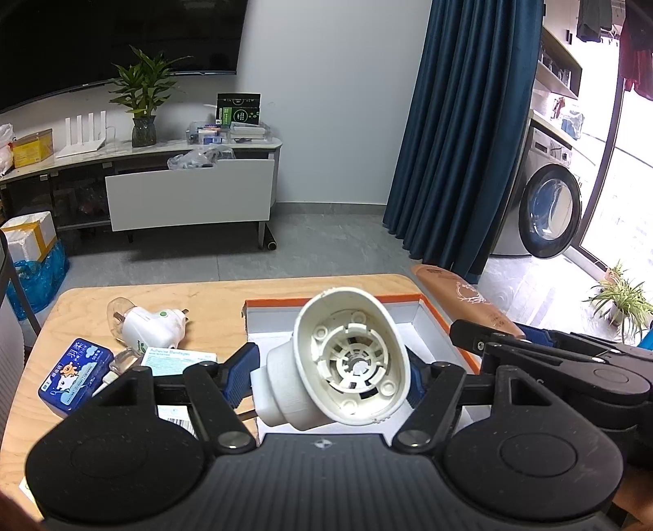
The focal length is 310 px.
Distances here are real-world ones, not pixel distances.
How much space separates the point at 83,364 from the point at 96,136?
129.9 centimetres

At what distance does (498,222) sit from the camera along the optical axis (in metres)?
1.081

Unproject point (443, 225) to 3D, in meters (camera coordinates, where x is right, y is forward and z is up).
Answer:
(0.521, 1.263, 0.237)

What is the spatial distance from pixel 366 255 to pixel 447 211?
16.45 inches

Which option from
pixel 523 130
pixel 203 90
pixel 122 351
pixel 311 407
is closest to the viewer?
pixel 311 407

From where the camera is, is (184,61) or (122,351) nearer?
(122,351)

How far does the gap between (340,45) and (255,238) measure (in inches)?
40.48

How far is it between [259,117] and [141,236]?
787 millimetres

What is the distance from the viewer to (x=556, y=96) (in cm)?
165.3

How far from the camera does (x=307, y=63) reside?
1161 millimetres

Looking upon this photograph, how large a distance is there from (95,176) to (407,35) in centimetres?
157.9

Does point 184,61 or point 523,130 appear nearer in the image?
point 523,130

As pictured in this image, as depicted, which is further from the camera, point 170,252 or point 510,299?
point 510,299

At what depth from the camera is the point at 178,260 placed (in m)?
1.122

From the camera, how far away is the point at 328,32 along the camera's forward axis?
107.5 centimetres

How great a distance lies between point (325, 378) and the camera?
11.9cm

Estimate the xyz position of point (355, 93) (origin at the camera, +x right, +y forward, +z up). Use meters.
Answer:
(0.150, 1.308, 0.923)

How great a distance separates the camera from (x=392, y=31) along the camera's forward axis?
3.681 feet

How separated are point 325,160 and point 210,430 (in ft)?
5.210

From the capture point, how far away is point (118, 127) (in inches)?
40.12

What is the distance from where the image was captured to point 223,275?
3.601 ft

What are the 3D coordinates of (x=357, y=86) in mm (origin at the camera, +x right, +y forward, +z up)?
(157, 1287, 952)

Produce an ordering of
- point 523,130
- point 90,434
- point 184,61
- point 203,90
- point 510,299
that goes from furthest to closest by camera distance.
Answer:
point 510,299 → point 203,90 → point 184,61 → point 523,130 → point 90,434
